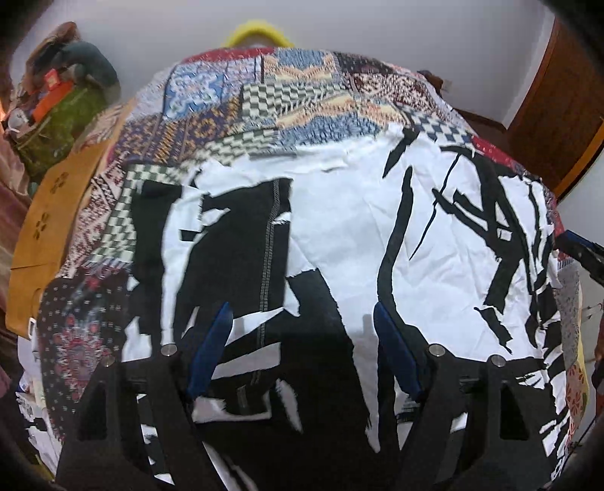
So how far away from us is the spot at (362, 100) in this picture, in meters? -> It's 0.281 m away.
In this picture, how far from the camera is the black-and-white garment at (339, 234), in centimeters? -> 16.9 cm, roughly.
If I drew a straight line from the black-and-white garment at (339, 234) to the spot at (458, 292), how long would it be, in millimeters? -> It comes to 108 mm.
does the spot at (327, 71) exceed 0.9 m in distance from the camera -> No.
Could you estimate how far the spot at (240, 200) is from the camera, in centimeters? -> It's roughly 18.2 cm from the lens.
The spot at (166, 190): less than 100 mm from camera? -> No.
